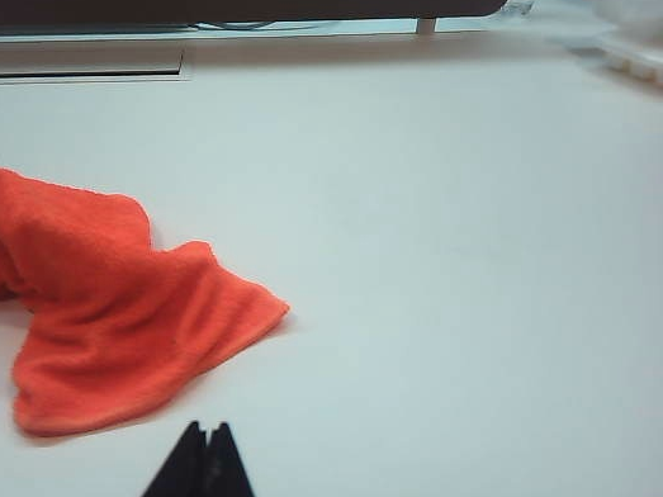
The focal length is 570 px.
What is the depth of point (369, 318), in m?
0.31
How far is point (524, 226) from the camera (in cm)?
38.2
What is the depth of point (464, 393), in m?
0.27
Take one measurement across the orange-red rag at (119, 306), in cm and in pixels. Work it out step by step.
True span: about 13.0 cm
Endpoints: (47, 182), (171, 397)
Span in the image = sqrt((171 - 47)^2 + (397 - 182)^2) = 248 px
